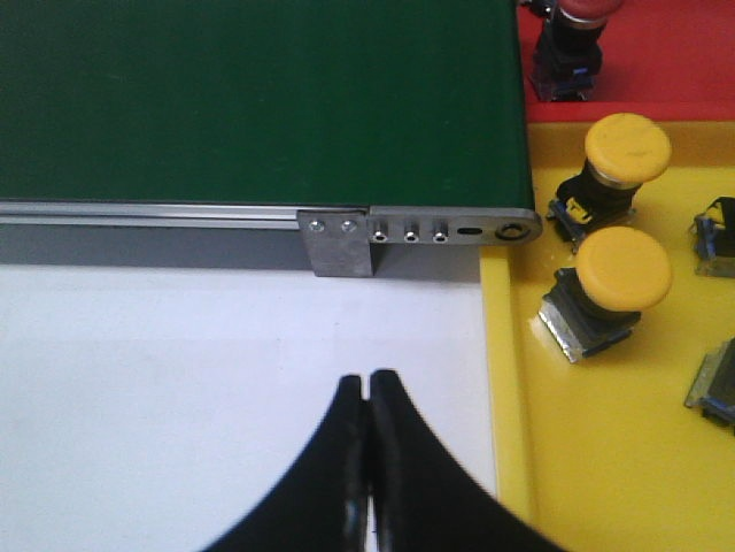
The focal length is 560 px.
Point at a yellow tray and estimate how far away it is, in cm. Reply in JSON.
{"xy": [611, 466], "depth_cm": 27.3}
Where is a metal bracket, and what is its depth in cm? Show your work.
Pixel: (335, 235)
Opposite edges: (304, 243), (369, 243)
Apparent span = 369 - 304 = 65 px
Real span: about 3.3 cm
Distance = focal length * real span / apparent span = 560 * 3.3 / 65 = 28.4 cm
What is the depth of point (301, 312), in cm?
31.9
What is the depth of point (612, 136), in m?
0.26
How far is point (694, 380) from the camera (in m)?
0.29
